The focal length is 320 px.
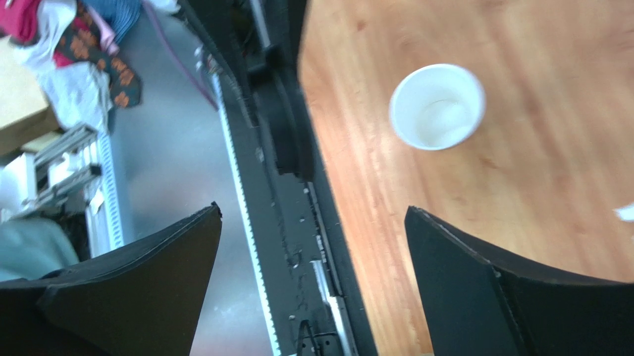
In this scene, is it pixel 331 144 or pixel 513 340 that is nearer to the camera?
pixel 513 340

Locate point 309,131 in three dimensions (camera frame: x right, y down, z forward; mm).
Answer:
(-2, -25, 179)

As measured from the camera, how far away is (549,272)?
7.4 centimetres

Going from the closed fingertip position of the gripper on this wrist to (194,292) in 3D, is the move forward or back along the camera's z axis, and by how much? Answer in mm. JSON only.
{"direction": "back", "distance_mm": 31}

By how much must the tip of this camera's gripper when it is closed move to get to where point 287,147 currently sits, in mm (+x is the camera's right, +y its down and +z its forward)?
(-14, -34, 31)

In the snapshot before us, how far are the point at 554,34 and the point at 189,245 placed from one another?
0.436 meters

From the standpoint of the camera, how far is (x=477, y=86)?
303 mm

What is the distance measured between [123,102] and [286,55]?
0.685m

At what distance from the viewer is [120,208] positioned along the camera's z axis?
0.704 metres

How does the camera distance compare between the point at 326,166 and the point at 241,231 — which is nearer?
the point at 326,166

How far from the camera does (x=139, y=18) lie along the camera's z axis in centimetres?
70.9

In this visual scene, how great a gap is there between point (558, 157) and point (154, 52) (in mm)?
735

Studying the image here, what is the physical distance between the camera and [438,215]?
40.1cm

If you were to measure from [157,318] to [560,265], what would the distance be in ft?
1.318

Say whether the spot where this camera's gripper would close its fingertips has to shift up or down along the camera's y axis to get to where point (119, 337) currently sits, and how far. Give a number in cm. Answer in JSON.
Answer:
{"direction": "down", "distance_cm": 2.1}

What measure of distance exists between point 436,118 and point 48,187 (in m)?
0.967

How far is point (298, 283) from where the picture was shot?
0.482 meters

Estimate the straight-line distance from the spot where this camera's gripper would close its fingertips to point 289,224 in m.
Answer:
0.355

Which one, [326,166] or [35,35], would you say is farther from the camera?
[35,35]

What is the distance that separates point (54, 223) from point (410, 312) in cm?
94.7

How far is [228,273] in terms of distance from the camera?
54.8cm

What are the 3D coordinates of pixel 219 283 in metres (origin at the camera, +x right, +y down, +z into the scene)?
(-0.163, 0.186, 0.555)

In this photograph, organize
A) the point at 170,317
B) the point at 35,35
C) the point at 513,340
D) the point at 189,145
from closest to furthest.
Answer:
the point at 513,340, the point at 170,317, the point at 189,145, the point at 35,35

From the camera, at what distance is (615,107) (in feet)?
1.068

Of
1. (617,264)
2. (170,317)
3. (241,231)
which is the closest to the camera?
(170,317)

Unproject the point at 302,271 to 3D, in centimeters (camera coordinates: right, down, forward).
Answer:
(-1.5, 14.2, 48.1)

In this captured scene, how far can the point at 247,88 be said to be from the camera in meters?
0.173
